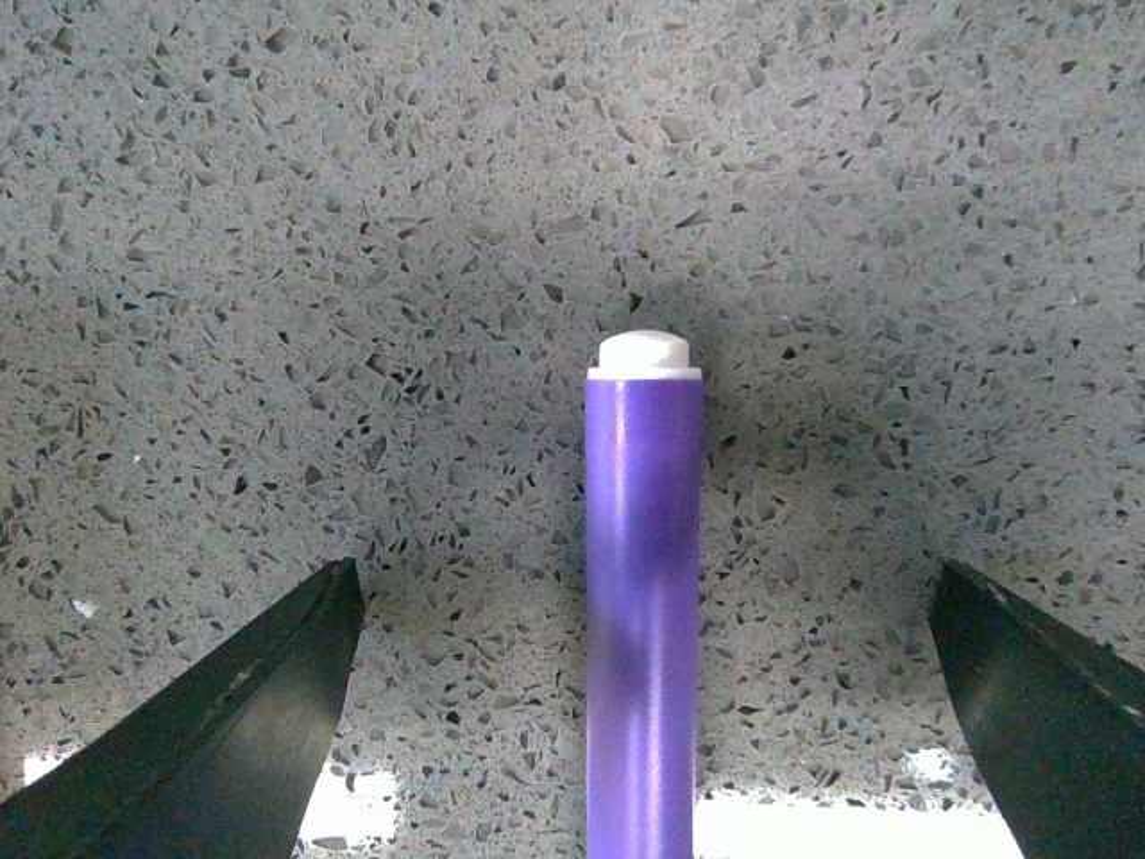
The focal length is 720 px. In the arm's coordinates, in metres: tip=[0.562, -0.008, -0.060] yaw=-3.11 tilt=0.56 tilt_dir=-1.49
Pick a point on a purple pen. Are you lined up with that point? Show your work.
Purple pen: at (641, 394)
Where the gripper would land: (634, 590)
Error right in the image ≈ 0.000 m
Error up in the image ≈ 0.026 m
Image right, in the arm's axes = (cos(yaw), sin(yaw)) = (cos(-3.11), sin(-3.11)) = (-1.000, -0.032)
Image up, in the arm's axes = (-sin(yaw), cos(yaw)) = (0.032, -1.000)
Move = error right × image right + error up × image up = 0.000 × (-1.000, -0.032) + 0.026 × (0.032, -1.000) = (0.001, -0.026) m
New position = tip + move = (0.562, -0.008) + (0.001, -0.026) = (0.563, -0.034) m
Distance to move = √(0.001² + (-0.026)²) = 0.026 m
Lined up (within 0.02 m)? 0.026 ≥ 0.02, so no
